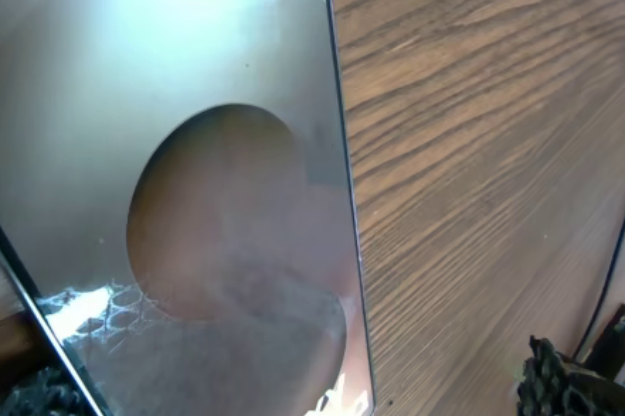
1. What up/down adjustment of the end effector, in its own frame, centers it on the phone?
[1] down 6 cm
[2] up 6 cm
[2] up 6 cm
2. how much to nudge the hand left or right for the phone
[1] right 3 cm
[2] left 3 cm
[2] left 3 cm
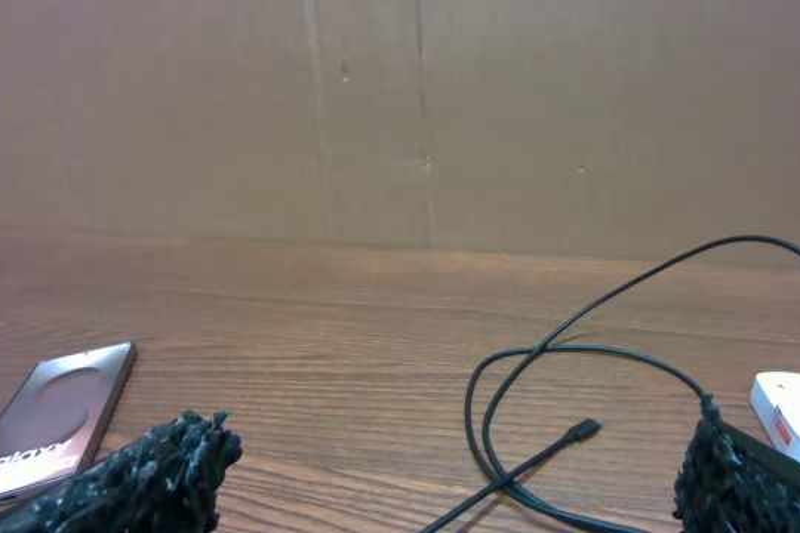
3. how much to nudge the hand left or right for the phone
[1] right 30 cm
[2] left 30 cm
[2] left 30 cm
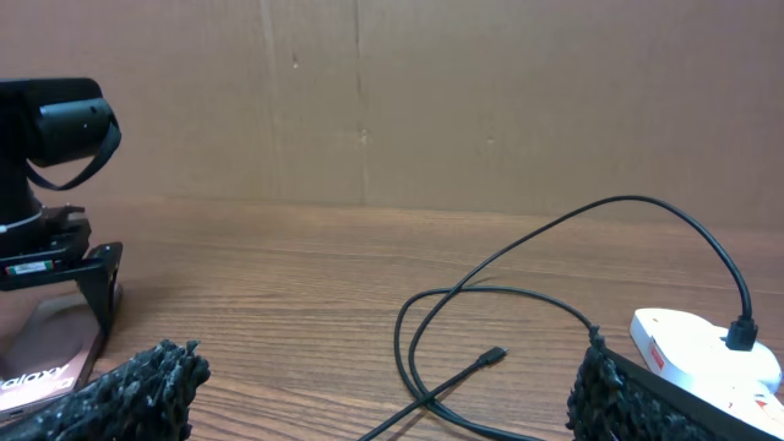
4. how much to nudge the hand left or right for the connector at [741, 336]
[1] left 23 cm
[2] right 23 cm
[2] right 23 cm
